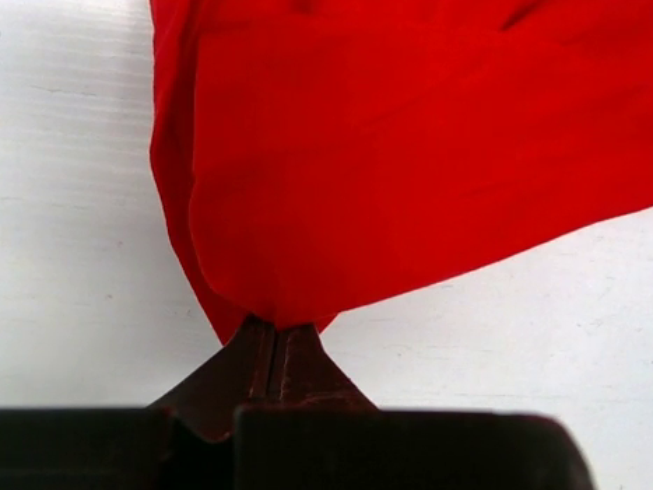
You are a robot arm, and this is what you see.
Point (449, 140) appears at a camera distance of 201 millimetres.
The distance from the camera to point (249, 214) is 186 millimetres.
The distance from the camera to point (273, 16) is 178 millimetres.
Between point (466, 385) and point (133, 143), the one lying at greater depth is point (466, 385).
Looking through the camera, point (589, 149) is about 217 millimetres away.
